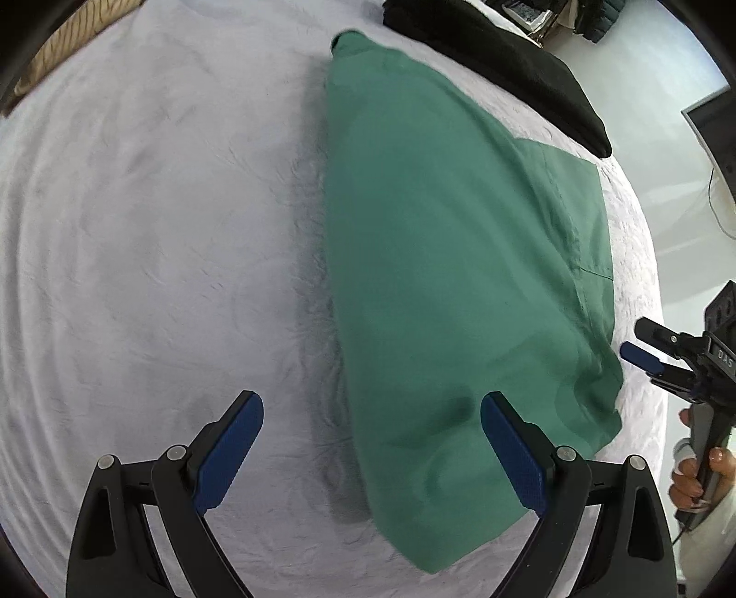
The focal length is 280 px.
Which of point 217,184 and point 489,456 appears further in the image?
point 217,184

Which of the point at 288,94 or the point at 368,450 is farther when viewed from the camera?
the point at 288,94

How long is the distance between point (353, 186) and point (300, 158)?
0.225 feet

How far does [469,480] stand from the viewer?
11.8 centimetres

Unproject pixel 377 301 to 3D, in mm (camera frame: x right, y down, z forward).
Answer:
(4, -4, 129)

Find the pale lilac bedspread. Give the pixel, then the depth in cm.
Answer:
(161, 229), 13.8 cm

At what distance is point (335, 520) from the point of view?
13.4 cm

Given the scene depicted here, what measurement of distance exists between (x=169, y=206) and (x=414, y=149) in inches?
6.26

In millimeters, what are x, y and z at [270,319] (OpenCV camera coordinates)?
(-56, 4, 152)

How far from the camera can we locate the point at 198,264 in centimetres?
14.4

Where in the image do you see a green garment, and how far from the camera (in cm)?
(442, 276), 13.0 cm

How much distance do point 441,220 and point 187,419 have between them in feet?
0.571

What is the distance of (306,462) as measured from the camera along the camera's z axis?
0.138 m

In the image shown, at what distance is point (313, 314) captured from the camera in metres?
0.160

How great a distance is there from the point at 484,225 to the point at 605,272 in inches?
5.19

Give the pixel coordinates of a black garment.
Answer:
[501, 60]

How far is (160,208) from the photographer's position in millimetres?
139

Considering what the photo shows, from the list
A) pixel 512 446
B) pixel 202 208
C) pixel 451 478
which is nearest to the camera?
pixel 512 446

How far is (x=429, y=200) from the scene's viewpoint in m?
0.136

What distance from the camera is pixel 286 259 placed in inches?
6.36
